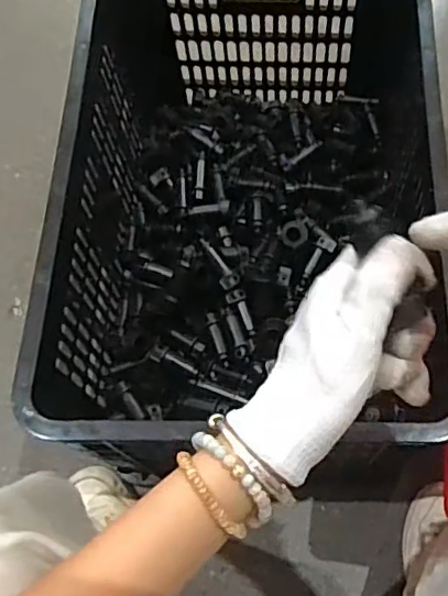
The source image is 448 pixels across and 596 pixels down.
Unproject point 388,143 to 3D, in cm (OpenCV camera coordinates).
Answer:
(21.9, -20.3, 81.0)

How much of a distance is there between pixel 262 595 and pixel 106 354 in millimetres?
327

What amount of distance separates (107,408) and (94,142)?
28.2 centimetres

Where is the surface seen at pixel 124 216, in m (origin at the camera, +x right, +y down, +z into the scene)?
(-0.114, -0.097, 0.774)

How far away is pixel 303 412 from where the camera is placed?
0.914ft

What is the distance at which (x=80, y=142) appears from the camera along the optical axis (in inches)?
24.71

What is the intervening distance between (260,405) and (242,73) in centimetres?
65.4

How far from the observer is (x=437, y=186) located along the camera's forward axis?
0.56 m

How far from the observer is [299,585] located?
0.72 m

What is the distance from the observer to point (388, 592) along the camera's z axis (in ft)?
2.33

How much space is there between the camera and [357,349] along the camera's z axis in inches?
10.84

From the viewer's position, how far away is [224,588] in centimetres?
71.8

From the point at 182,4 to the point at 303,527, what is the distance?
0.64 m

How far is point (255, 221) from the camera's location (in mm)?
749

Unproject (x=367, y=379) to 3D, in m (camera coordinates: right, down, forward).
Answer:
(0.066, 0.037, 0.278)

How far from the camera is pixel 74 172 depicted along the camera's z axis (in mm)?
610
